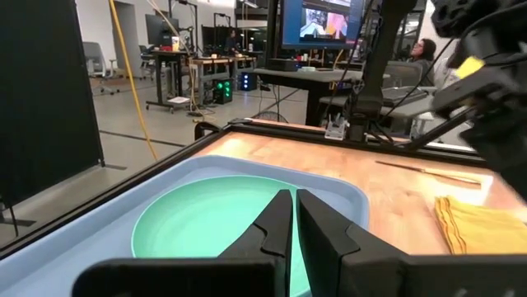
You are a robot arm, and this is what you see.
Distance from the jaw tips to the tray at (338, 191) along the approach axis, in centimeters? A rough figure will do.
~36 centimeters.
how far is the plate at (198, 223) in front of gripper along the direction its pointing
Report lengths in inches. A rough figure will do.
~9 inches.
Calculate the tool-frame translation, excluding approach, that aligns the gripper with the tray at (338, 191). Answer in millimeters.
126 millimeters right, then 189 millimeters down.
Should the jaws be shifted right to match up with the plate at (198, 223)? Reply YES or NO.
NO.
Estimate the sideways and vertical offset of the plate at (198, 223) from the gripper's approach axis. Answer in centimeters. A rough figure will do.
11 centimeters left, then 18 centimeters down.
